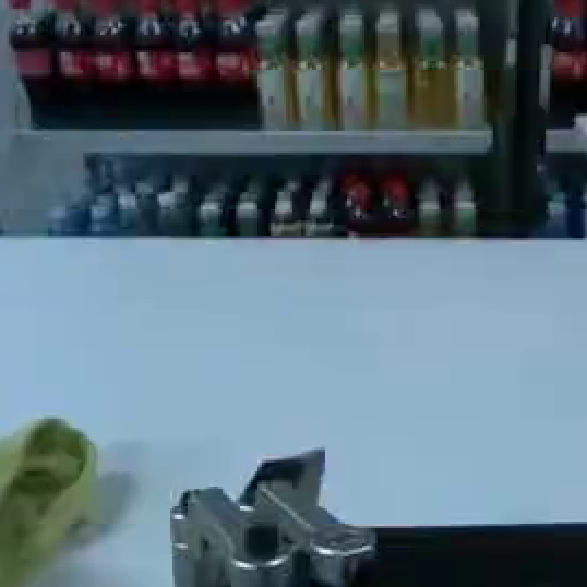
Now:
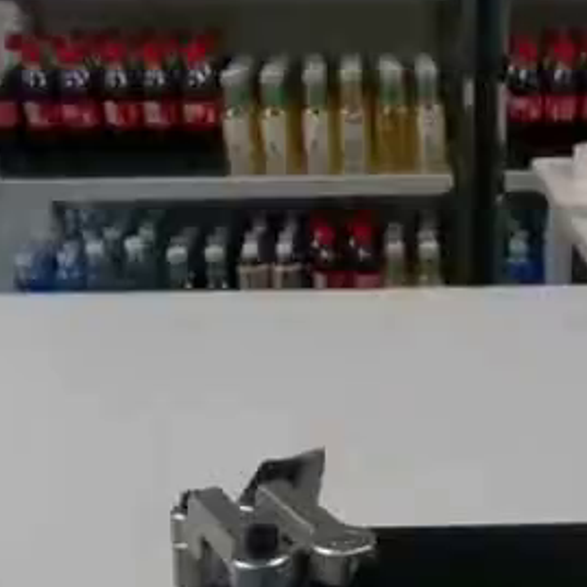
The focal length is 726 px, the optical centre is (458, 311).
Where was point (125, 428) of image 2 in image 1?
[155, 371]
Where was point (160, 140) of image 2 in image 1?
[194, 92]
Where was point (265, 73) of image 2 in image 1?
[300, 23]
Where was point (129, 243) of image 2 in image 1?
[162, 198]
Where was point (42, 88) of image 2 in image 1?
[76, 36]
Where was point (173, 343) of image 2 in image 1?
[205, 288]
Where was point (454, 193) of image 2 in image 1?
[494, 152]
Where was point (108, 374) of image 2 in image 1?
[138, 317]
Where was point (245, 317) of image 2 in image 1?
[280, 264]
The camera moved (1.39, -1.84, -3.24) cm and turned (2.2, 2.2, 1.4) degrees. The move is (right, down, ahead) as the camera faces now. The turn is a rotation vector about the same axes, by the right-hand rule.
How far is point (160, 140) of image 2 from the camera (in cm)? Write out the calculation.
Same point in image 1: (194, 92)
Lens distortion: small
Without the rotation = (194, 92) rotated by (-2.2, -2.2, -1.4) degrees = (160, 126)
Parallax in y = 126 - 140 = -14 px
Pixels from centre = 126 - 311 = -185 px
Depth = (focal length · move down - pixels from centre · move ahead) / parallax = (726 · (-1.84) - (-185) · (-3.24)) / (-14) = (-1335.84 - 599.4) / (-14) = -1935.24 / (-14) = 138.2 cm
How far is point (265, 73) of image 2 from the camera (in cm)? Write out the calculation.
Same point in image 1: (300, 23)
Lens distortion: small
Without the rotation = (300, 23) rotated by (-2.2, -2.2, -1.4) degrees = (266, 57)
Parallax in y = 57 - 73 = -16 px
Pixels from centre = 57 - 311 = -254 px
Depth = (focal length · move down - pixels from centre · move ahead) / parallax = (726 · (-1.84) - (-254) · (-3.24)) / (-16) = (-1335.84 - 822.96) / (-16) = -2158.8 / (-16) = 134.9 cm
